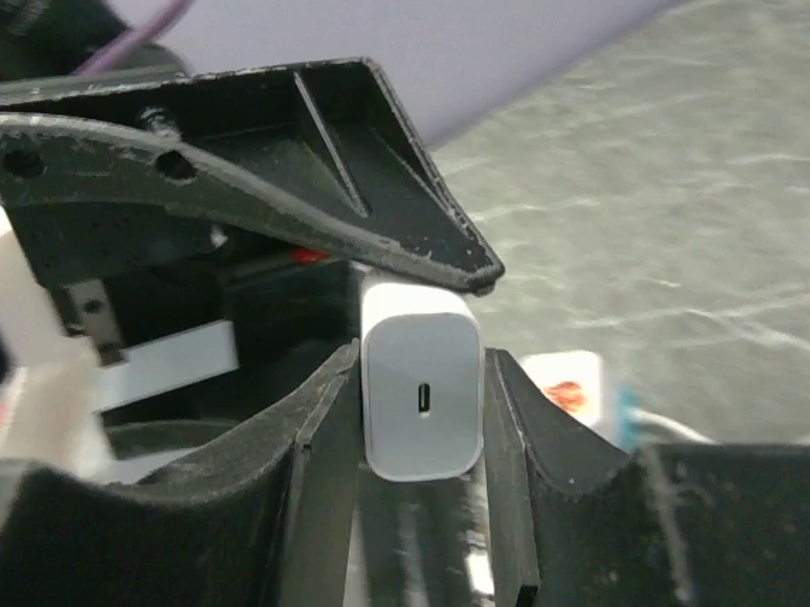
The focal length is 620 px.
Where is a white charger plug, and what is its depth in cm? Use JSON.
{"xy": [422, 336], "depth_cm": 13.2}
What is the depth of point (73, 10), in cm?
20.6
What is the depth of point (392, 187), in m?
0.162
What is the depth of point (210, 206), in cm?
15.1
